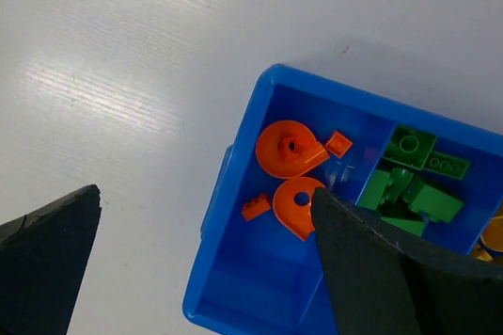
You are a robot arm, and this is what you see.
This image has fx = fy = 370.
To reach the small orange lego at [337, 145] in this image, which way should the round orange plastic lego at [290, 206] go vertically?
Up
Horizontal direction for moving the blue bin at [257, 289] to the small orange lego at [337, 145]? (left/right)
Right
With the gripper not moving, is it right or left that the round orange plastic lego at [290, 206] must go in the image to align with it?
Left
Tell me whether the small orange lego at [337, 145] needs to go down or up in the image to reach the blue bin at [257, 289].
Down
